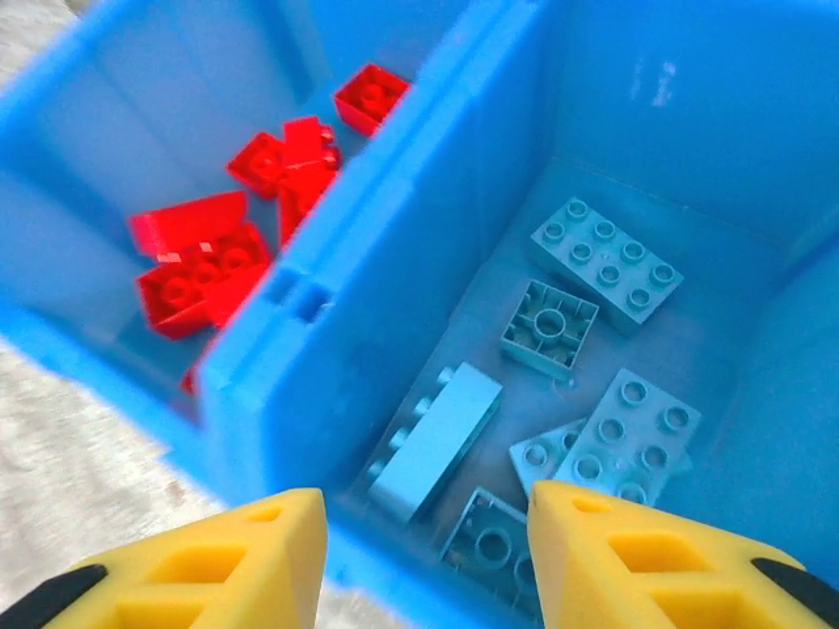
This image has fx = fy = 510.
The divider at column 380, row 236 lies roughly 0.079 m from the fingertips.
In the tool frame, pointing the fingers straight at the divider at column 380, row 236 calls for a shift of 0.012 m to the left and 0.030 m up.
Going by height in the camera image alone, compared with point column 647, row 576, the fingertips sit higher.
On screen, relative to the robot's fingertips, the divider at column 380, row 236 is higher.
